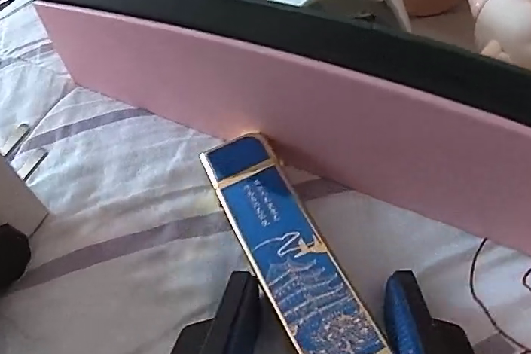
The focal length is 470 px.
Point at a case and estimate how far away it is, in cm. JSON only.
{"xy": [297, 258], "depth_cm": 11.5}
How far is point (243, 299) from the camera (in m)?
0.10
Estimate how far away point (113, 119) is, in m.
0.17
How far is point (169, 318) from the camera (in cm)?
11.8
